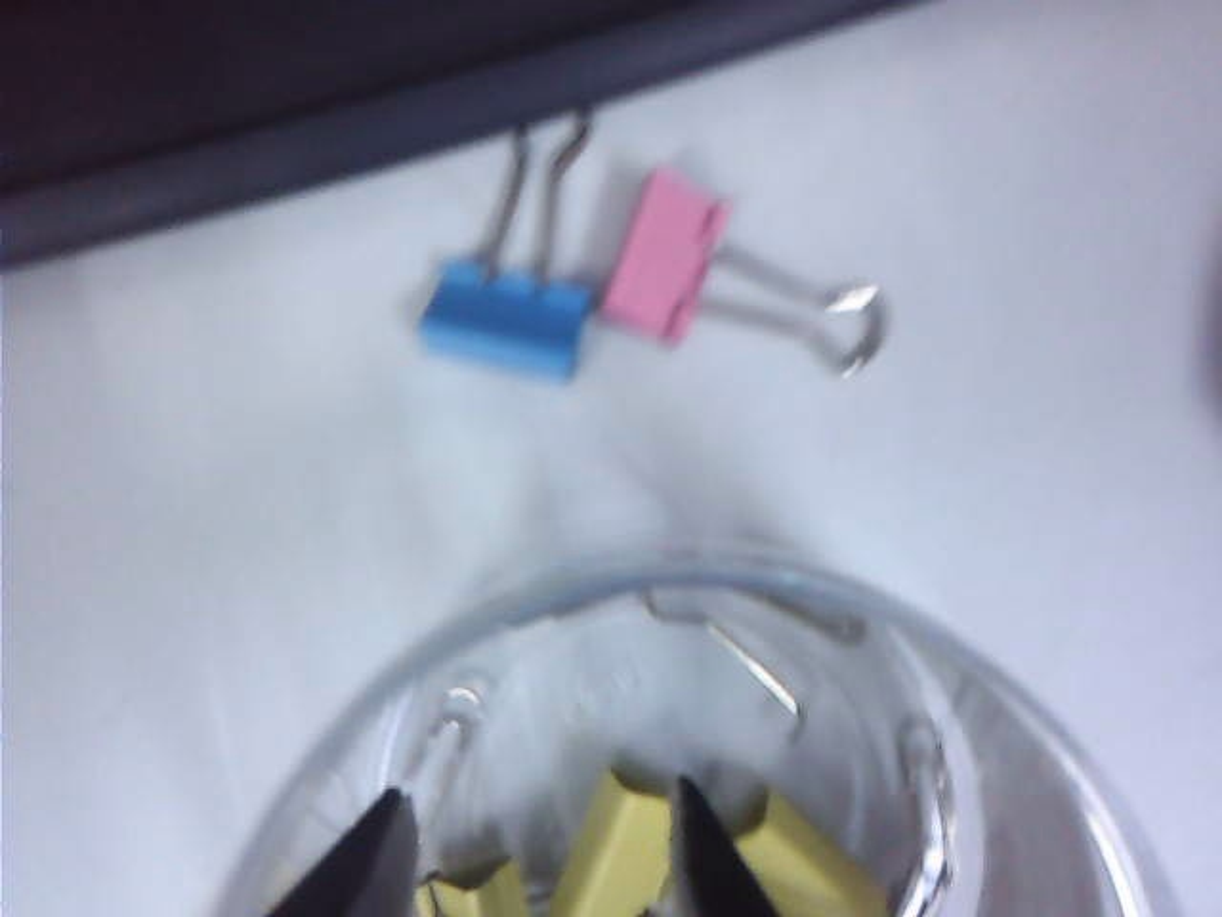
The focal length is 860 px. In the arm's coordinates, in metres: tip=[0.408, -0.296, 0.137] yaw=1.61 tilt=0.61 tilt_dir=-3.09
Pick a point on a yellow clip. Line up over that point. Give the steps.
Yellow clip: at (623, 860)
Spot straight below the gripper: (571, 719)
Error right in the image ~ 0.009 m
Error up in the image ~ -0.021 m
Image right, in the arm's axes = (cos(yaw), sin(yaw)) = (cos(1.61), sin(1.61)) = (-0.039, 0.999)
Image up, in the arm's axes = (-sin(yaw), cos(yaw)) = (-0.999, -0.039)
Move = error right * image right + error up * image up = 0.009 * (-0.039, 0.999) + (-0.021) * (-0.999, -0.039) = (0.021, 0.010) m
Goal = tip + move = (0.408, -0.296) + (0.021, 0.010) = (0.429, -0.286) m
Distance to move = sqrt(0.021**2 + 0.010**2) = 0.023 m
Lined up before the move (within 0.02 m)? 0.023 >= 0.02, so no
